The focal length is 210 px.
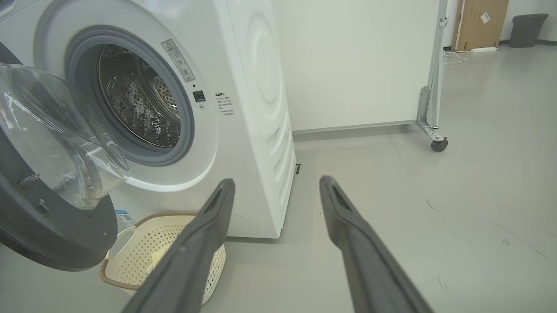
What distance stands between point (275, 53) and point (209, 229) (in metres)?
0.648

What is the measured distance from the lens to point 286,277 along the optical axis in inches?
21.75

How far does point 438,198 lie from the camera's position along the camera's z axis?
67.3 centimetres

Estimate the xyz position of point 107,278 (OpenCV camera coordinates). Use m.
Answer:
(-0.387, 0.279, 0.475)

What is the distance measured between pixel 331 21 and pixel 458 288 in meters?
0.924

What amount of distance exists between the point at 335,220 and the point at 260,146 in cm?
42.3

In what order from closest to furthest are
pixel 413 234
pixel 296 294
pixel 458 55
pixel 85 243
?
pixel 85 243
pixel 296 294
pixel 413 234
pixel 458 55

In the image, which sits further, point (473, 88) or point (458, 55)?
point (458, 55)

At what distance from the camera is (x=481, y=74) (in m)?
1.524

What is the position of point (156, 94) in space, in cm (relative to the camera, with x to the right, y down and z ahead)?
(-36.6, -18.5, 64.8)

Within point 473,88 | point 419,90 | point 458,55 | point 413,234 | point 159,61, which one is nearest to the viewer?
point 159,61

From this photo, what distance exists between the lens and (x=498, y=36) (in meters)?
2.246

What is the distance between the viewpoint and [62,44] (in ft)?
1.409

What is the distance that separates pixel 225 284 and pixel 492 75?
210.9 centimetres

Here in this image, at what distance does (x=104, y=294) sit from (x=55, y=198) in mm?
483

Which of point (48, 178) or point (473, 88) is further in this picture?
point (473, 88)

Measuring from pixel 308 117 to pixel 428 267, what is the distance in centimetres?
74.9

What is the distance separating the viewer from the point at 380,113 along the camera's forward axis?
3.317 ft

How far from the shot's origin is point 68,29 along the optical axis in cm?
40.8

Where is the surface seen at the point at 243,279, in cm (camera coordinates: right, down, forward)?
(-9.3, 32.8, 56.9)

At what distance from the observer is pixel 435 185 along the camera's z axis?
72.4 centimetres

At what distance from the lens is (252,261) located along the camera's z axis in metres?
0.610

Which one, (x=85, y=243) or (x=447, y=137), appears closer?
(x=85, y=243)
